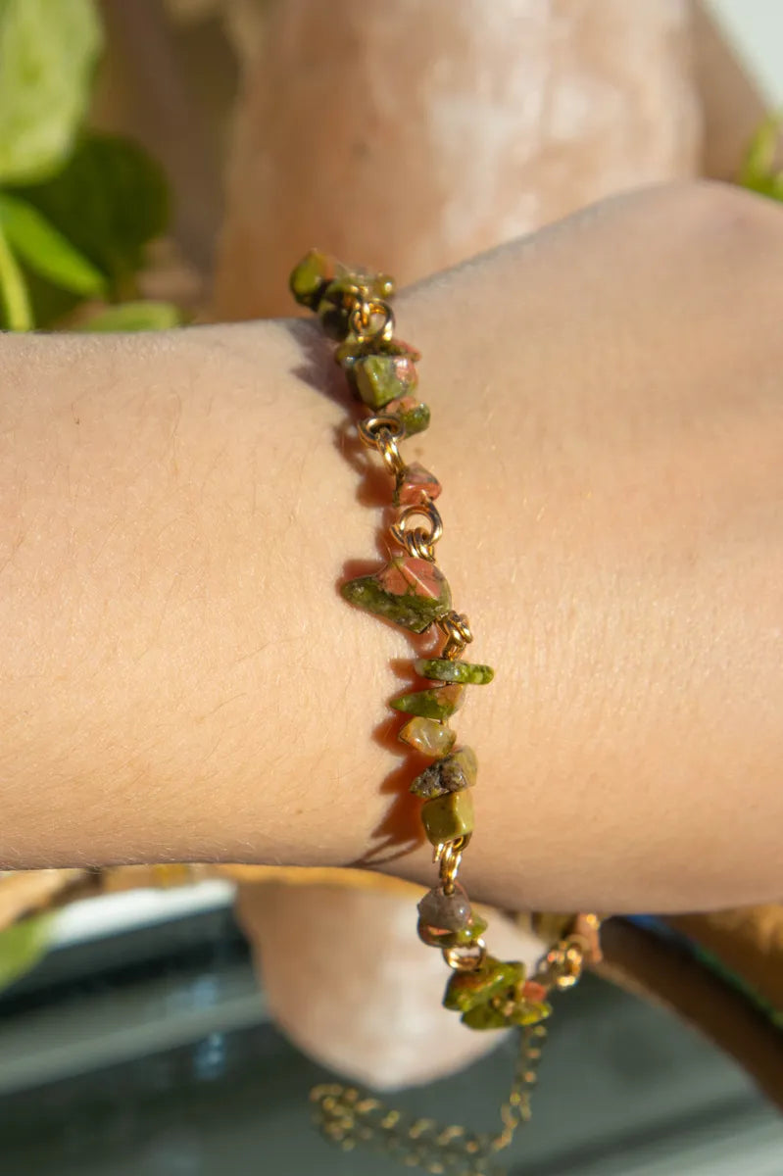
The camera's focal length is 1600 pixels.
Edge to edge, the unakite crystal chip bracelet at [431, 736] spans 1.0 cm.
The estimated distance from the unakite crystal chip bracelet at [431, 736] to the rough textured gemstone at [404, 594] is 1.4 cm.
